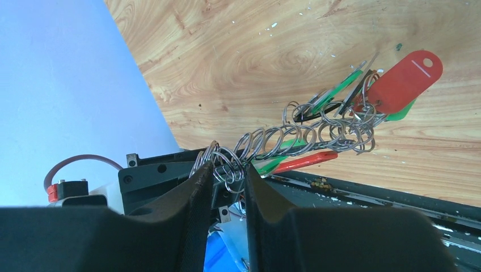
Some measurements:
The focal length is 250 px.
Report fingertip-to-red tag range. Reply in plain English. -> Distance is 4.7 inches.
